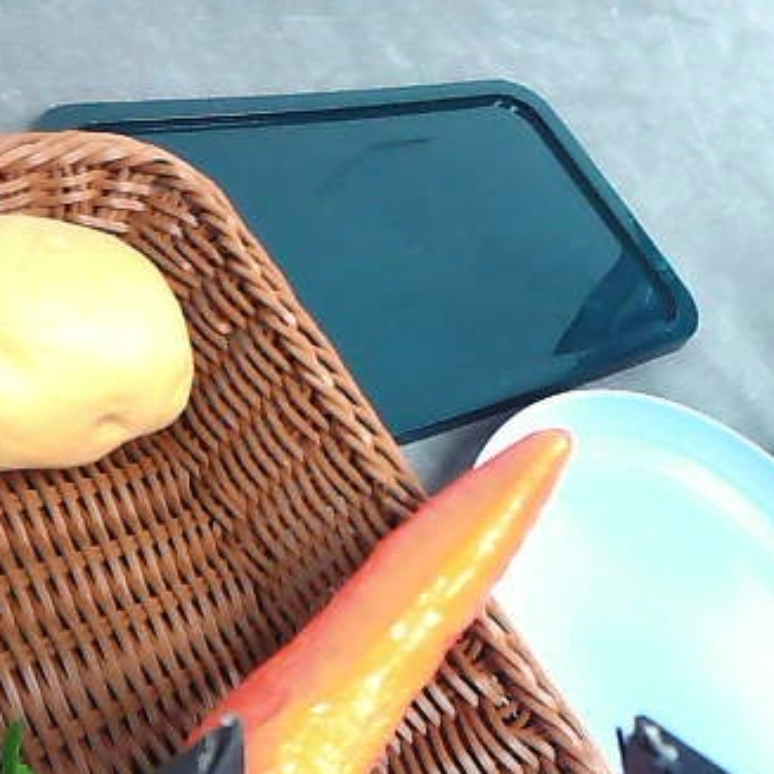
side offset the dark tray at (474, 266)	Right 0.016 meters.
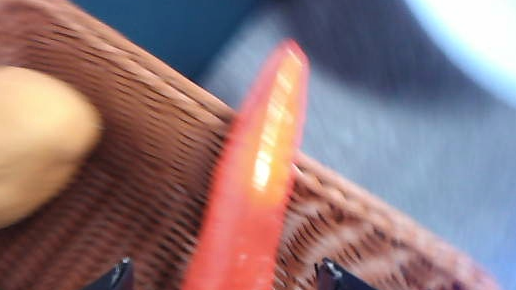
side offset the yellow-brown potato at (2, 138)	Left 0.099 meters.
